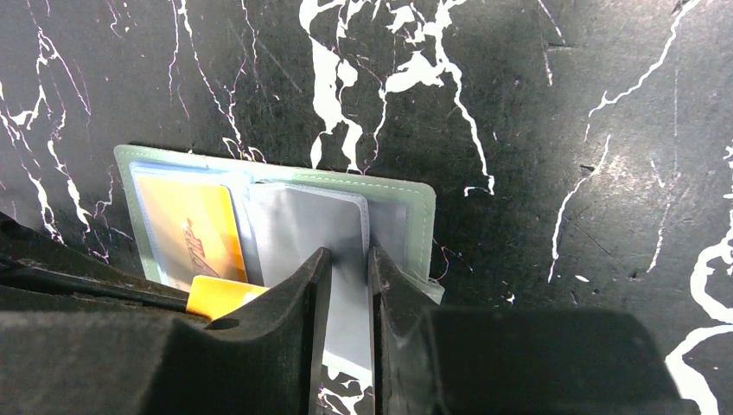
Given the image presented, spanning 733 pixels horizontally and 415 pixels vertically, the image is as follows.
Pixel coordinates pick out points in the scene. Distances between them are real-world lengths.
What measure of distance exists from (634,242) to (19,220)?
0.355 m

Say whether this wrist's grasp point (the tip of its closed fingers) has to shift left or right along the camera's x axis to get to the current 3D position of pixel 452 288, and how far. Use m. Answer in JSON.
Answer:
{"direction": "right", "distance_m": 0.042}

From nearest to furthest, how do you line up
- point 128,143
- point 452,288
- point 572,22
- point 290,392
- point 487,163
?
point 290,392, point 572,22, point 487,163, point 452,288, point 128,143

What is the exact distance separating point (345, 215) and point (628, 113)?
9.7cm

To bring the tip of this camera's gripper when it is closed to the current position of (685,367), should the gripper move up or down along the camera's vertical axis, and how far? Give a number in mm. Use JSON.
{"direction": "down", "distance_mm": 37}

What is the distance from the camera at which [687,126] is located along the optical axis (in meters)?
0.100

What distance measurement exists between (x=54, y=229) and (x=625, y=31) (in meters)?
0.317

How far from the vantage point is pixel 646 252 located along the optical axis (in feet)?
0.386

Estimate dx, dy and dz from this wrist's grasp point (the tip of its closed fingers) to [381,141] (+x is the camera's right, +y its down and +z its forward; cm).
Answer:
(1.3, -4.3, -1.5)

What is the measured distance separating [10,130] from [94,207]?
0.213 ft

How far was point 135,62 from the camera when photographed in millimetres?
161

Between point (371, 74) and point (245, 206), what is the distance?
0.078m

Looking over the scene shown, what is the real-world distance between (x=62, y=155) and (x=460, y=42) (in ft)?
0.726

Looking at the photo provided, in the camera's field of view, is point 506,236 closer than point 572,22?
No

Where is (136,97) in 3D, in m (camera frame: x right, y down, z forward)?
(-0.105, -0.052, 0.169)

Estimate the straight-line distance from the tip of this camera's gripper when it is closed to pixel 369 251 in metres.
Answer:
0.009

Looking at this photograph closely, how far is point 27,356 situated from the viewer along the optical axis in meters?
0.031

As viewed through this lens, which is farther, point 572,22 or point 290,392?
point 572,22

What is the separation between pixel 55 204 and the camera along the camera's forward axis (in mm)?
232

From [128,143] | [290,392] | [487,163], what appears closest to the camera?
[290,392]

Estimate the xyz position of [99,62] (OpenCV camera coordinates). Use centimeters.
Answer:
(-12.1, -6.7, 16.8)

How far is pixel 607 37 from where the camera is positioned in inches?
3.88

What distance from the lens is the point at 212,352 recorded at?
45 millimetres

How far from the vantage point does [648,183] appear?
0.109 meters

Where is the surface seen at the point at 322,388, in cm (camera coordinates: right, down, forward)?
(-2.5, 10.0, 21.1)

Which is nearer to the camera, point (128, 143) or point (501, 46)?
point (501, 46)

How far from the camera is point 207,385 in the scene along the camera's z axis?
4.7 cm
